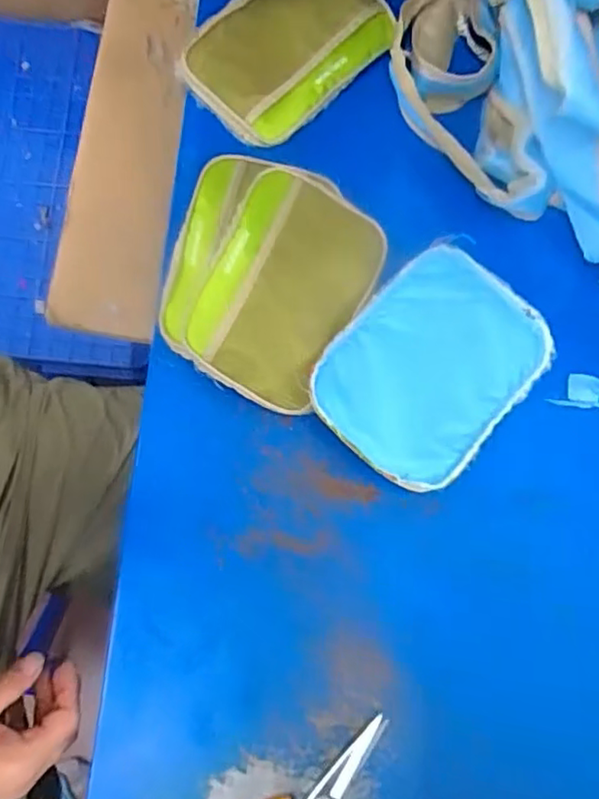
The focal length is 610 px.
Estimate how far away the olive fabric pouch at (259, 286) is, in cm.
52.1
